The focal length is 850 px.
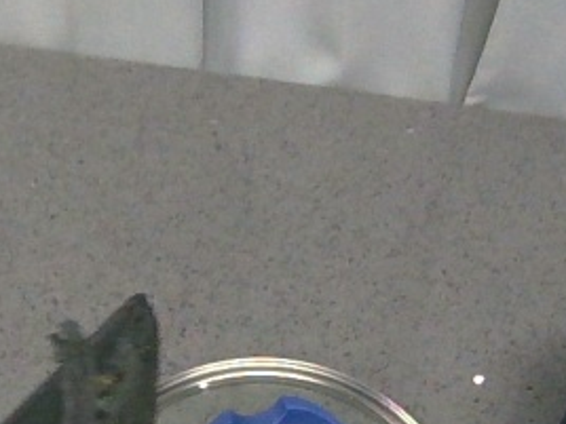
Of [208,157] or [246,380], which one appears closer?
[246,380]

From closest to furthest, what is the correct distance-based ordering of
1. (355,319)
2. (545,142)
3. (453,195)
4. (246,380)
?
(246,380) → (355,319) → (453,195) → (545,142)

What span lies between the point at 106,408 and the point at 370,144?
0.51 metres

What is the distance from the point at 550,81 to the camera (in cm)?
60.4

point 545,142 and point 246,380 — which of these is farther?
point 545,142

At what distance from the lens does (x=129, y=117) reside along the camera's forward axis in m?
0.58

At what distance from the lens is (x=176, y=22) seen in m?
0.61

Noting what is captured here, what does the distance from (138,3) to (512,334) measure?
34.5 cm

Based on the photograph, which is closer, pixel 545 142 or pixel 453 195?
pixel 453 195

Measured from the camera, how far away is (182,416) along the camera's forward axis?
0.40 metres

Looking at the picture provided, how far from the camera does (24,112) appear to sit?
22.58 inches

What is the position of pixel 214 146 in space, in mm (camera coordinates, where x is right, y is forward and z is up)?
(-46, 561, 44)

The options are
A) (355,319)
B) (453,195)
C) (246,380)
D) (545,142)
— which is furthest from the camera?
(545,142)

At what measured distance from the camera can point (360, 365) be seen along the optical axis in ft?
1.41

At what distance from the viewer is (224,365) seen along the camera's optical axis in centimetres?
41.0

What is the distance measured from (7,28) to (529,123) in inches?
15.62

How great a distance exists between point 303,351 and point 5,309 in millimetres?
156

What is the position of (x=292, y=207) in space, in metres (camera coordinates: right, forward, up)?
(0.006, 0.520, 0.003)

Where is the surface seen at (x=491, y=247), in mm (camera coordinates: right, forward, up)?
(125, 506, -21)

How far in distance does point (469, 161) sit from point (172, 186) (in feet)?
0.66

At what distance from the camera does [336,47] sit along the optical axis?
611 mm

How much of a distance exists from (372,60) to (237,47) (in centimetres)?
10.1

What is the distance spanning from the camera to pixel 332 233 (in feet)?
1.65
